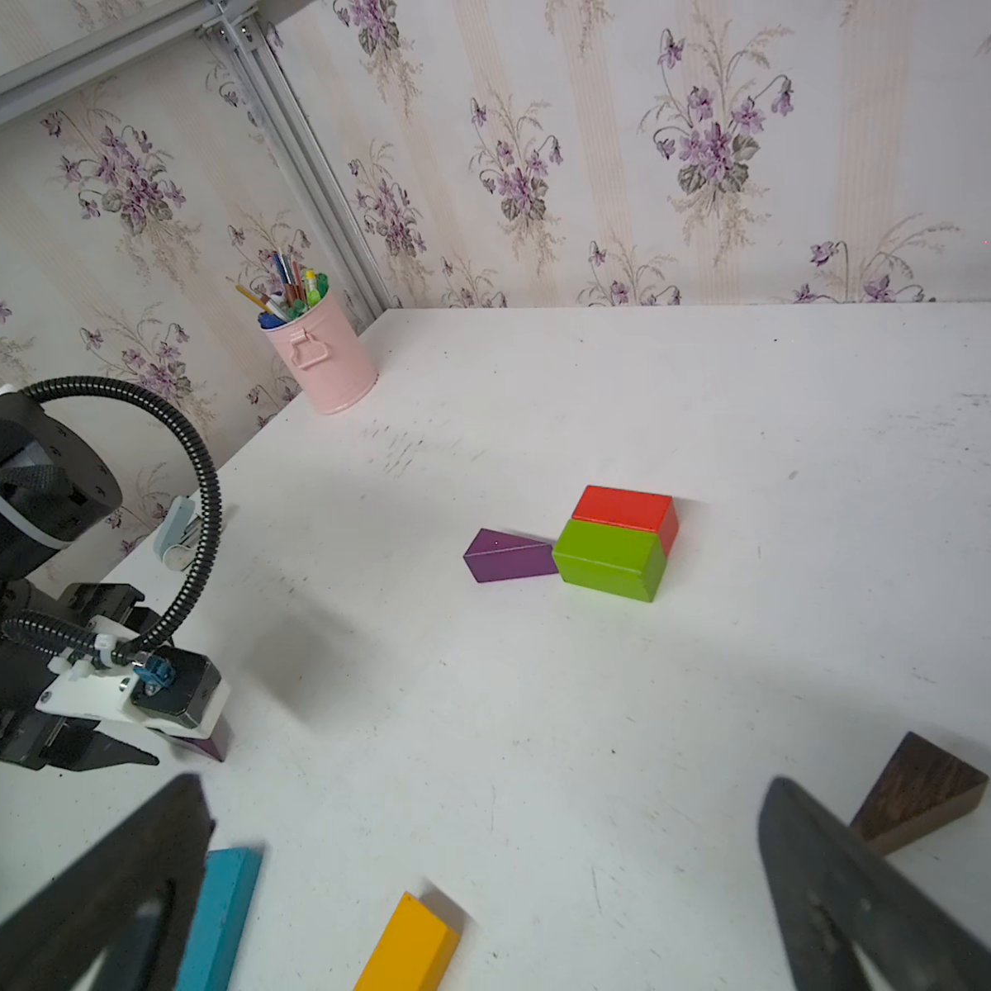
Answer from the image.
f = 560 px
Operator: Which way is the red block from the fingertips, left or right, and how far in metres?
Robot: Right 0.103 m
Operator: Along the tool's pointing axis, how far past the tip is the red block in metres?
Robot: 0.248 m
